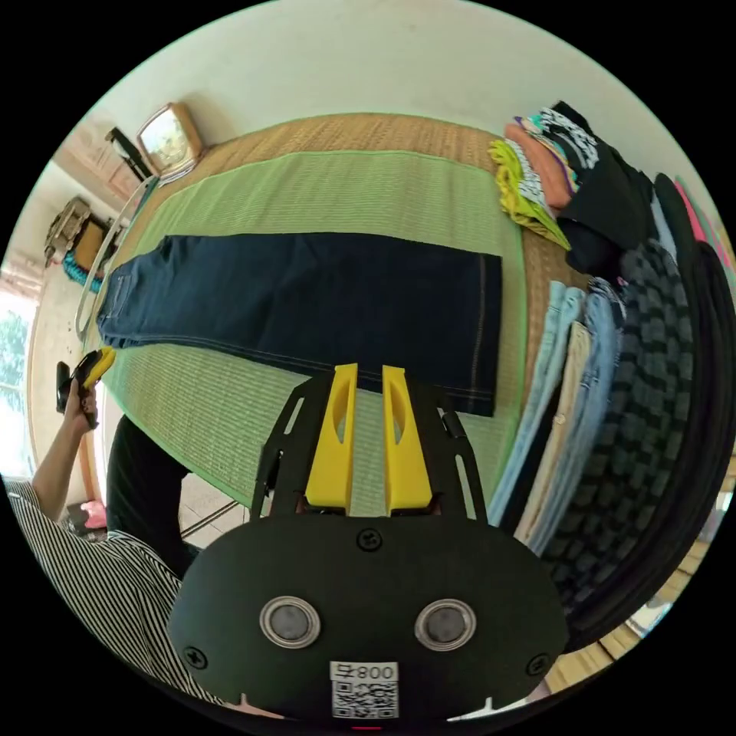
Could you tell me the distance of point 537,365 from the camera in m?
0.205

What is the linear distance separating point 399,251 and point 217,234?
33.7cm

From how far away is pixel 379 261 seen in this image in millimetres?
239

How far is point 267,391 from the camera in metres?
0.238

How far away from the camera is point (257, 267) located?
0.258 m

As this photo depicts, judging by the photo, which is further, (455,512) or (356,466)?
(356,466)

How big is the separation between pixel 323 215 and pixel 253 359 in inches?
9.04

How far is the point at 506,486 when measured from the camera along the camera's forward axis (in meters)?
0.188

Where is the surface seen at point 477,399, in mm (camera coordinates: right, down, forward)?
(113, 28, 211)

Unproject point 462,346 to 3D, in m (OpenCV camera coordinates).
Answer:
(0.099, -0.029, 0.218)

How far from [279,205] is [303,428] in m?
0.382

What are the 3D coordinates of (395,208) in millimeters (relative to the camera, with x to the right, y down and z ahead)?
(35, -234, 249)

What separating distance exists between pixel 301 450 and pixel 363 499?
0.181 m

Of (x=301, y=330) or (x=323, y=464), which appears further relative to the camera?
(x=301, y=330)

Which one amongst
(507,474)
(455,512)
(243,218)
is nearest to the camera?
(455,512)

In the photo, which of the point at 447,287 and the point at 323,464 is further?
the point at 447,287

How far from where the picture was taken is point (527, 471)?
0.173 meters

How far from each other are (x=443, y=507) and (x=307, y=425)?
5.7 cm

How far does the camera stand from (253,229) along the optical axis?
27.0cm

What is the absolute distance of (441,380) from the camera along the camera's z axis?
0.710 feet

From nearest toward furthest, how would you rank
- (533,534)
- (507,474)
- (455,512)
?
1. (455,512)
2. (533,534)
3. (507,474)

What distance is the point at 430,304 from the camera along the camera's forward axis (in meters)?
0.227

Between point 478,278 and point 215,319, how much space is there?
1.186 feet
